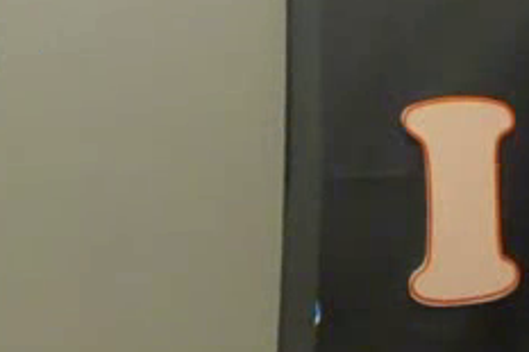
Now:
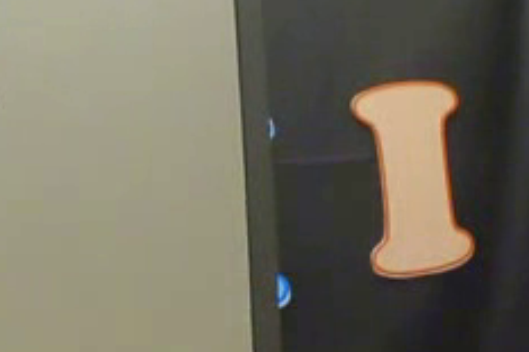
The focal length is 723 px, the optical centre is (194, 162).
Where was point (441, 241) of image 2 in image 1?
[485, 270]
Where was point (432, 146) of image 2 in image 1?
[484, 167]
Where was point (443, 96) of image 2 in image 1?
[500, 115]
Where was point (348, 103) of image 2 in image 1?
[399, 115]
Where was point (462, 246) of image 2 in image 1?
[506, 276]
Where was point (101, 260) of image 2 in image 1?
[107, 273]
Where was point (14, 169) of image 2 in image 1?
[13, 157]
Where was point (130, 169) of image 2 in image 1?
[152, 167]
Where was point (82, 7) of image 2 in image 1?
out of view
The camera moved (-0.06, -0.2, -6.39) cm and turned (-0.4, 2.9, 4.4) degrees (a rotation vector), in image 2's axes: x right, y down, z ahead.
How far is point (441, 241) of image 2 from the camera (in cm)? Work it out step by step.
In image 1: (485, 270)
Lens distortion: too large to triangulate
Depth by eye ≈ 99.4 cm
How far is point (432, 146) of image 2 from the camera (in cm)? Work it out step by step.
In image 1: (484, 167)
Lens distortion: too large to triangulate
Depth by eye ≈ 101.3 cm
